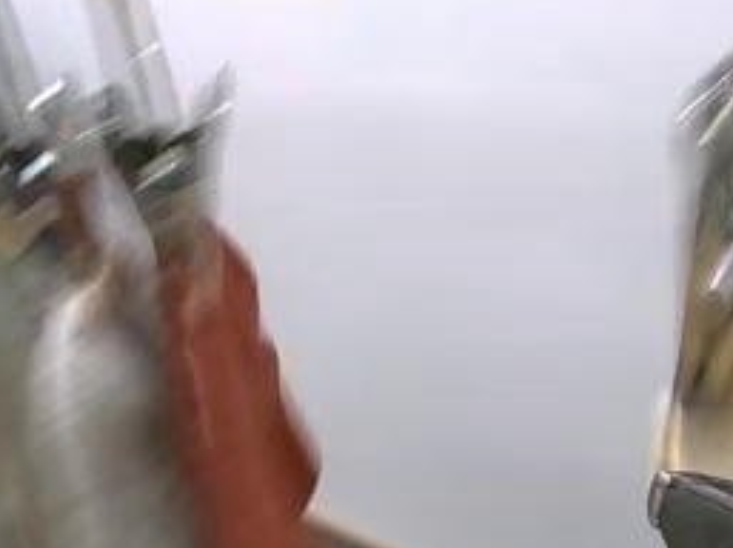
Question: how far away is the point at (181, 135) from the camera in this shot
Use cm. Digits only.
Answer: 20.4

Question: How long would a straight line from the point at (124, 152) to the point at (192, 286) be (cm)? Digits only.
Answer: 2.9

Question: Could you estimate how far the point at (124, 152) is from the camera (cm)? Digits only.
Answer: 19.9

